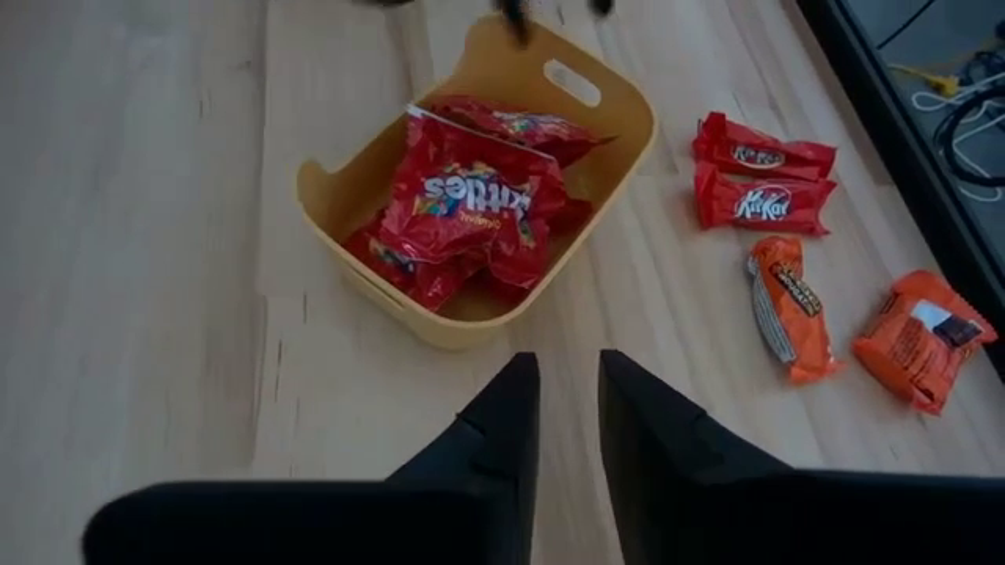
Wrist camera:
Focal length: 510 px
Would nudging the red candy packet located at (x=545, y=132) rightward in the camera's view give it more room from the orange wrapper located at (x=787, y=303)?

no

In OpenGL-style texture coordinates with v = 0 at the bottom of the image, which has the smaller v, the red candy packet located at (x=545, y=132) or the orange wrapper?

the orange wrapper

To separate the red candy packet located at (x=545, y=132) from the orange wrapper by inserting the gripper between them, on which side of the orange wrapper does it enter in the image, right or left?

left

Looking at this photo's reflection in a mirror, which side of the picture is the red pack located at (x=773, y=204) on, left or right?

left

